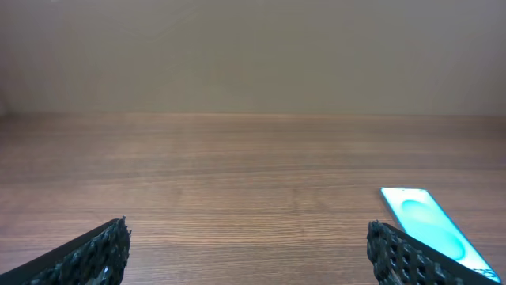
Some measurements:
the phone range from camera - 32.4 centimetres
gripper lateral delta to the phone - right 22.0 centimetres
